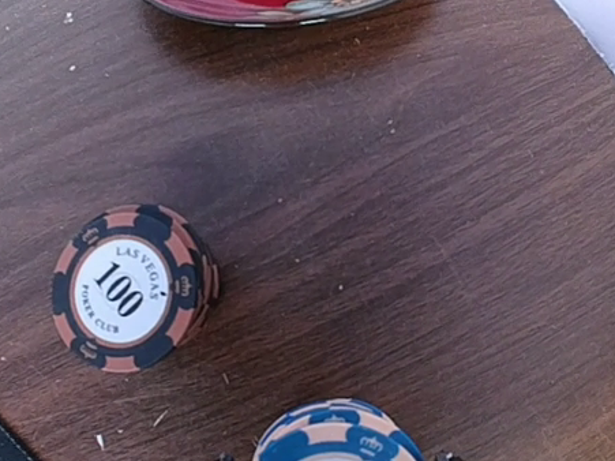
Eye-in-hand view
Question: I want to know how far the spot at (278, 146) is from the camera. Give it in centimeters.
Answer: about 16.2 centimeters

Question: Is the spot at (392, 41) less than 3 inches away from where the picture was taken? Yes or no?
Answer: no

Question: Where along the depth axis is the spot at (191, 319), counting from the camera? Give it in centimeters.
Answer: about 10.5 centimeters

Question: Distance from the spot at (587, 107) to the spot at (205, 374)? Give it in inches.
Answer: about 7.1 inches

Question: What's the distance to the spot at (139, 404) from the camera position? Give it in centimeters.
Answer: about 13.6 centimeters

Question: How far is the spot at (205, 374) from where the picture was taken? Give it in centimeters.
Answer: about 13.8 centimeters

